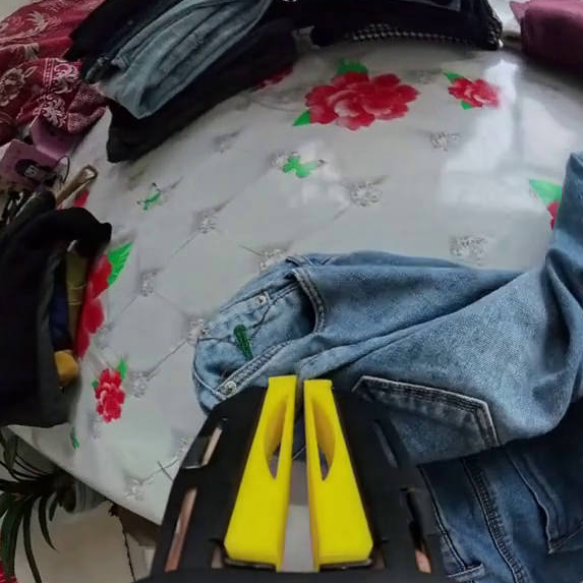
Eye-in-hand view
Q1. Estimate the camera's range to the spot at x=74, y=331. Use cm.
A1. 38.6 cm.

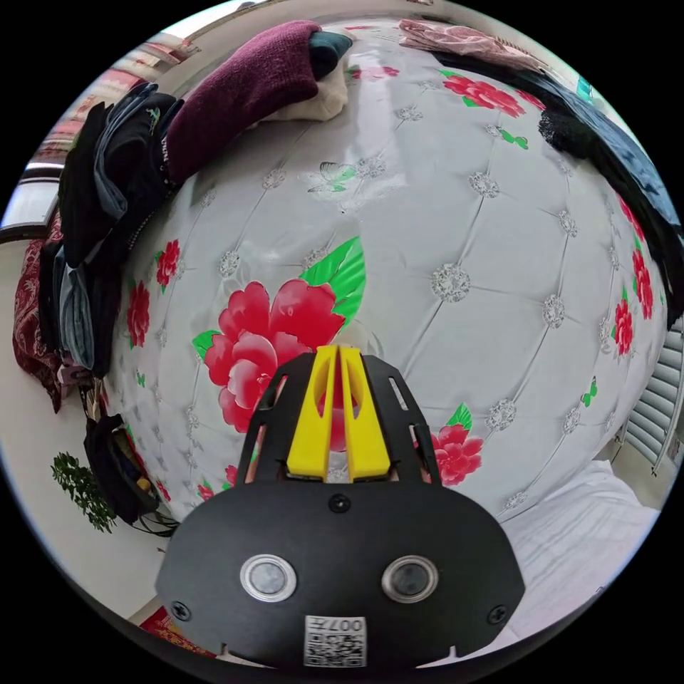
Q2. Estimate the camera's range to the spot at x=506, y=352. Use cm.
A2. 14.0 cm.

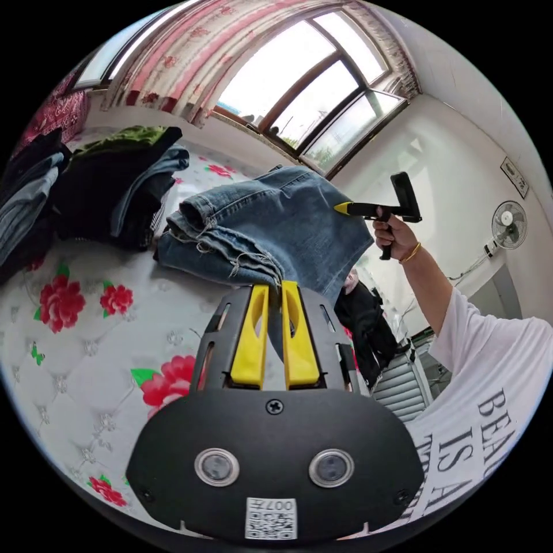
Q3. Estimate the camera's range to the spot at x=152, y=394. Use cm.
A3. 14.1 cm.

